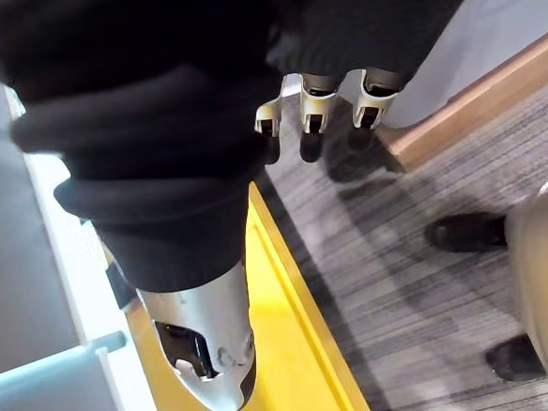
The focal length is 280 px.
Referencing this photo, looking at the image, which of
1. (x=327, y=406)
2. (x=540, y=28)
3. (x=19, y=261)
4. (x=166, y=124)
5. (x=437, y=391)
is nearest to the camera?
(x=166, y=124)

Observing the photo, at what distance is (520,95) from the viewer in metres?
0.446

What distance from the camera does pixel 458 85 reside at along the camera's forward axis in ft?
1.169

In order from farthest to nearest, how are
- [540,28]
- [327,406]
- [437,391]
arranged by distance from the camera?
[437,391] > [327,406] > [540,28]

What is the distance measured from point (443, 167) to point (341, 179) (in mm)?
195

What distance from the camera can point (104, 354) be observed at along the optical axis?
89.2cm

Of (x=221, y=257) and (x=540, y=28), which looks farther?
(x=540, y=28)

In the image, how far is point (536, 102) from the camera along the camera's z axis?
469mm

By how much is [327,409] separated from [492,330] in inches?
12.81

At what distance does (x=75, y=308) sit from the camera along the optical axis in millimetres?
914

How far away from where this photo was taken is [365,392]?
598 millimetres

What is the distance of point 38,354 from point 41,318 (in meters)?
0.104

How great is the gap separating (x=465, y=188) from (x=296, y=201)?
34.0 cm

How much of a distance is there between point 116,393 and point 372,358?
0.797m

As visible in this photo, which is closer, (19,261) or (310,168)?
(310,168)

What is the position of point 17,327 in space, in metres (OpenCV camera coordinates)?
(-0.724, 0.345, 0.764)

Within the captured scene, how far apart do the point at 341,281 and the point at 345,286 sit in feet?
0.047

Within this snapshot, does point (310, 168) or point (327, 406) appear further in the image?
point (310, 168)

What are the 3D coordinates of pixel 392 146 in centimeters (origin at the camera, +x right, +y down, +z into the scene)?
(16.9, -8.3, 41.0)

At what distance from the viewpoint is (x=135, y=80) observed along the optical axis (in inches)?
1.74

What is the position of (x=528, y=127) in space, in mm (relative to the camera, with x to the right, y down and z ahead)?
(419, -128, 475)

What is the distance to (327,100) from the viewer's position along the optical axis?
15.1cm

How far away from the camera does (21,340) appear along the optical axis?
75.3cm
